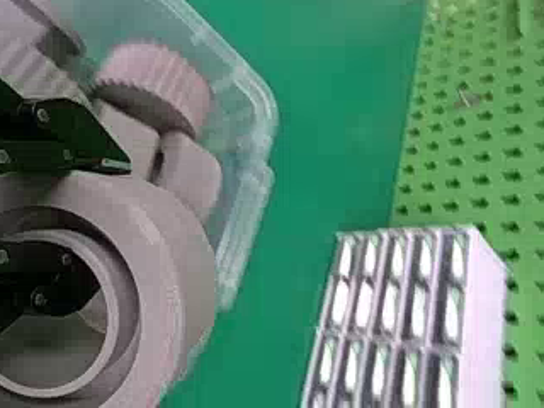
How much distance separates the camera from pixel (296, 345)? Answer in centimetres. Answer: 54.3
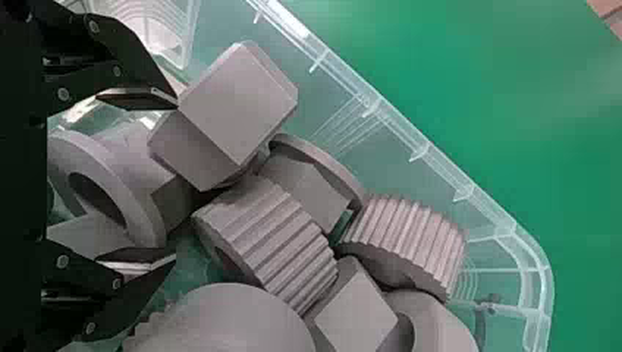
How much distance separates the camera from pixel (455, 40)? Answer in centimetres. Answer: 52.6
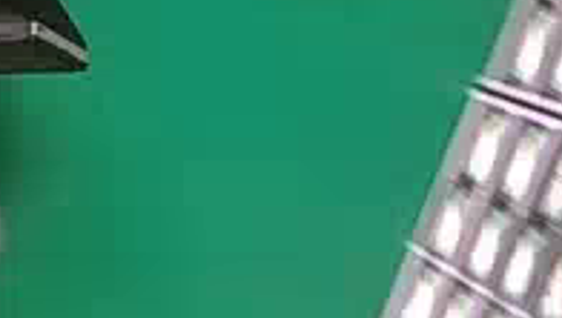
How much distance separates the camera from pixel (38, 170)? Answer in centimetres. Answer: 37.8
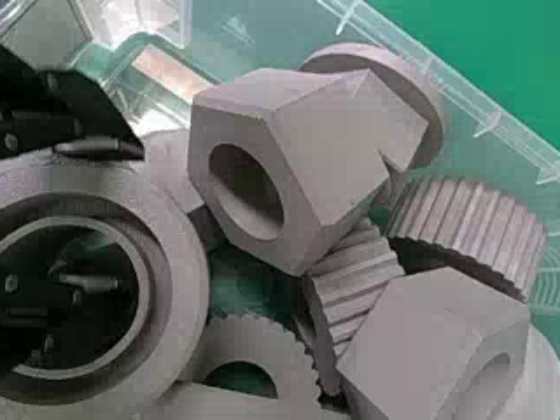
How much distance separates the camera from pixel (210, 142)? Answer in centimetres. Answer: 17.6
